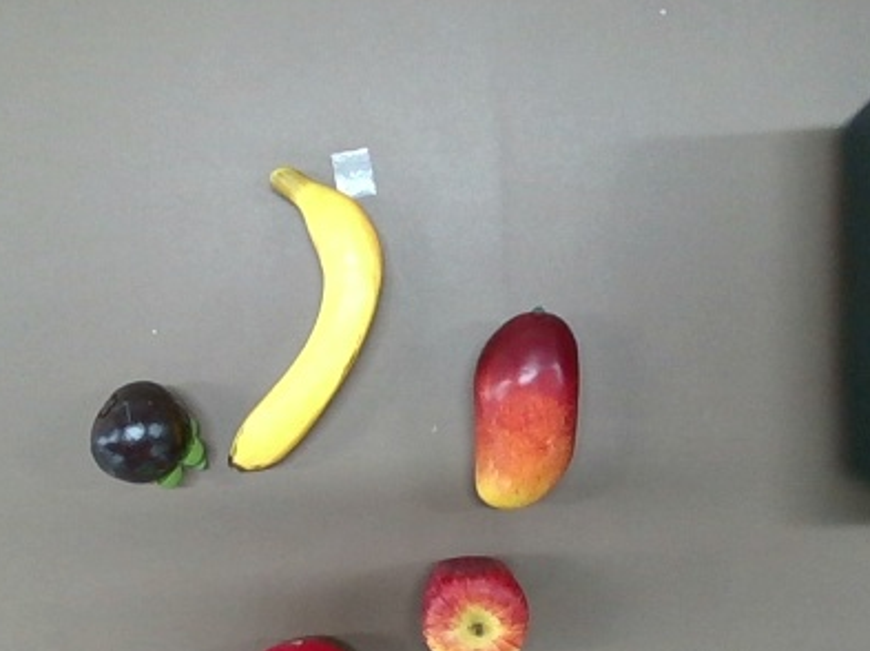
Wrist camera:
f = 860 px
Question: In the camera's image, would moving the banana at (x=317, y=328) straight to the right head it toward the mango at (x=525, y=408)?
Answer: yes

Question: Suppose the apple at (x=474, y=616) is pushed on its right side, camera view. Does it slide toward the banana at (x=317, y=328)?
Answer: yes

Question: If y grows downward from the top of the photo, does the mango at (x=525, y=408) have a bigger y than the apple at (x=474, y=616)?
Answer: no

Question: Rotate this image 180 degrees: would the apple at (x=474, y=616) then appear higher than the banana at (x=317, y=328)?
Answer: yes

